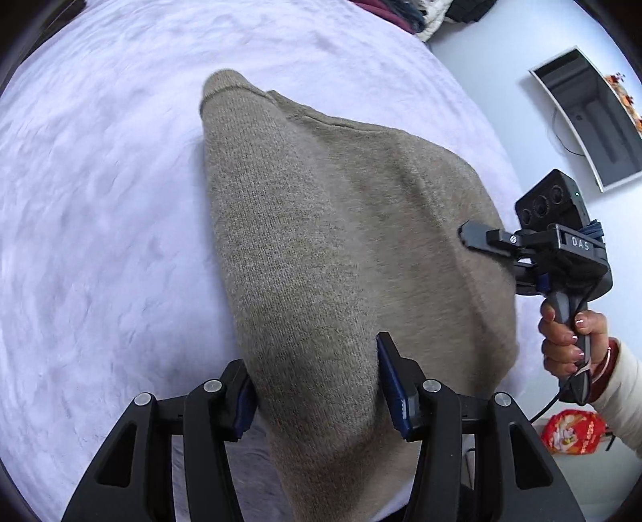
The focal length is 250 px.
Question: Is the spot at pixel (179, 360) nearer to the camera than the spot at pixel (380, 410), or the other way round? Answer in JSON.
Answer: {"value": "spot at pixel (380, 410)"}

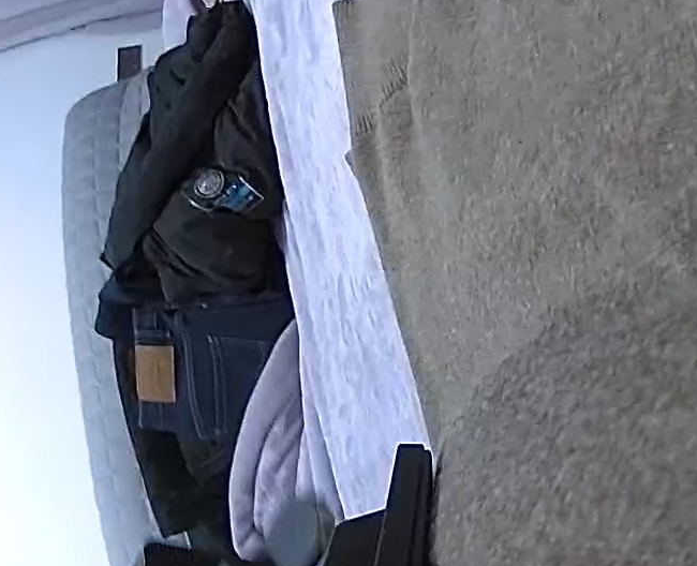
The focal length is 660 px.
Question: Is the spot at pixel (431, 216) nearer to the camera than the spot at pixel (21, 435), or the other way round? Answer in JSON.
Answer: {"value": "spot at pixel (431, 216)"}

